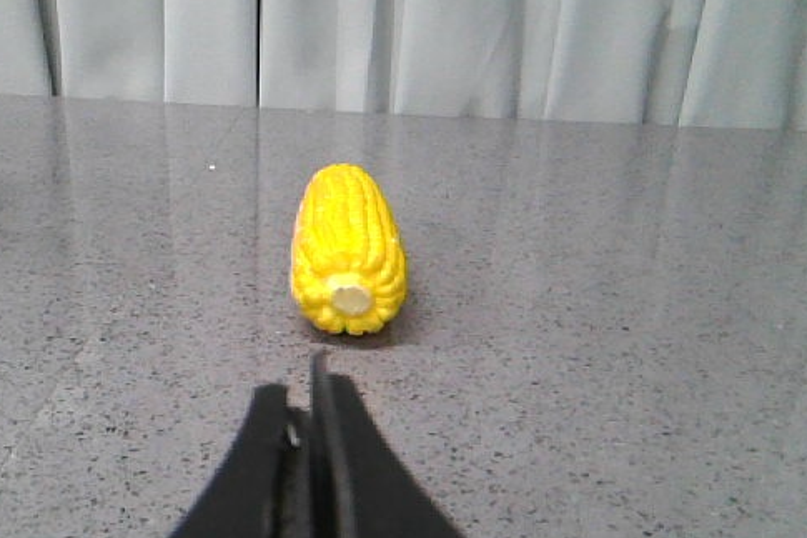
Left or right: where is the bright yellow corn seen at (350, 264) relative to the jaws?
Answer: From what I can see, right.
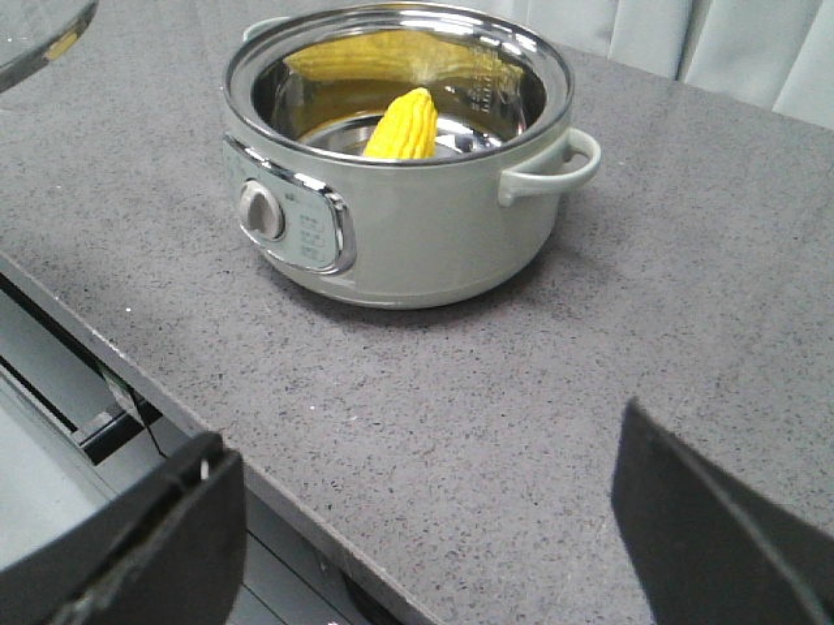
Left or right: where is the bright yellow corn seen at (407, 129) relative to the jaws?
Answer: From what I can see, left.
